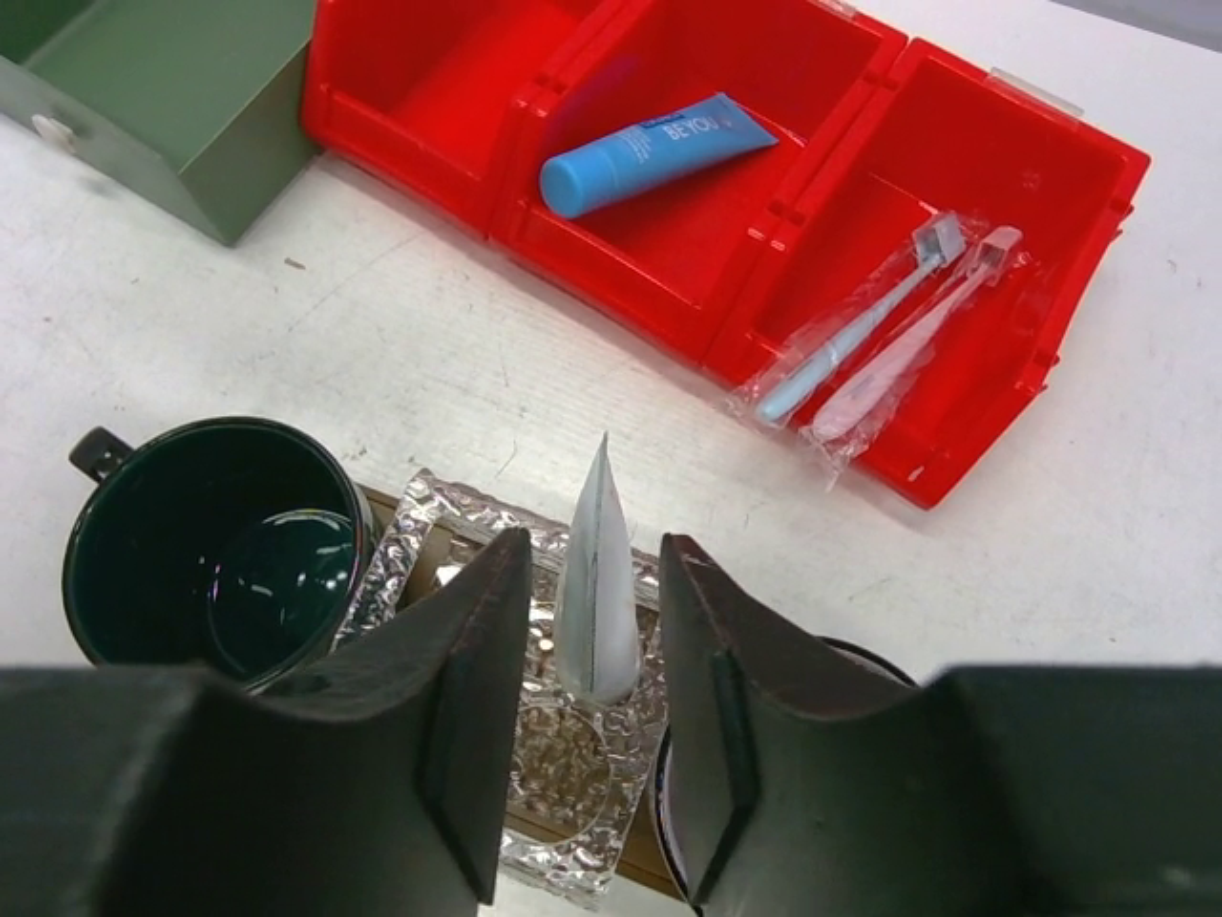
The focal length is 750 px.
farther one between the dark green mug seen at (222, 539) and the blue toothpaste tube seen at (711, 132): the blue toothpaste tube
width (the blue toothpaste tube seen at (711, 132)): 2.9 centimeters
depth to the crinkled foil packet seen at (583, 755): 21.2 centimeters
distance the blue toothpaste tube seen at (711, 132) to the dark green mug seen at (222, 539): 29.4 centimeters
